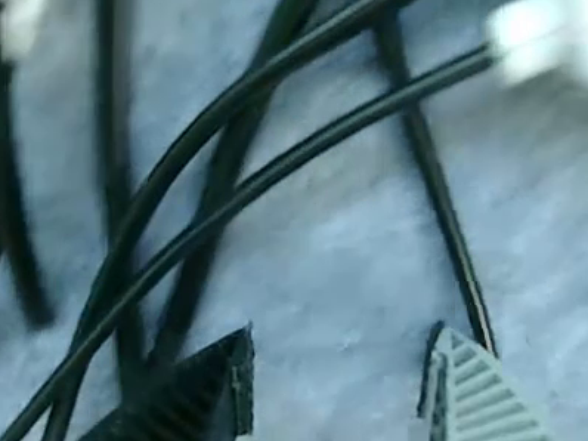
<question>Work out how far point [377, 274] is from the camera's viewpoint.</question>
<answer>roughly 6.4 inches</answer>
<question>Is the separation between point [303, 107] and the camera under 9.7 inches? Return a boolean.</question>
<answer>true</answer>
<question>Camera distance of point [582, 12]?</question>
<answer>roughly 4.4 inches</answer>
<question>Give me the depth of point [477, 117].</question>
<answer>roughly 5.8 inches</answer>
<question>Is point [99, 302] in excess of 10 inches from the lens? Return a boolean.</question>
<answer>false</answer>
